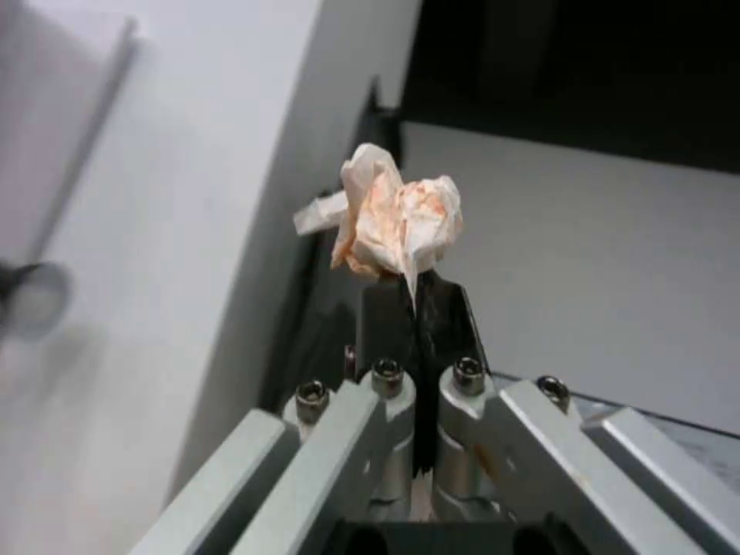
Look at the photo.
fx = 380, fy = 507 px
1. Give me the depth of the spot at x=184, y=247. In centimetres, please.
The depth is 87.2 cm.
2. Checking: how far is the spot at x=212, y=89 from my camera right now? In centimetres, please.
I'd estimate 100.2 cm.
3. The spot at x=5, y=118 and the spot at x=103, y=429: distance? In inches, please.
Roughly 30.9 in.
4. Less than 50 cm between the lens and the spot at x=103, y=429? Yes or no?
No
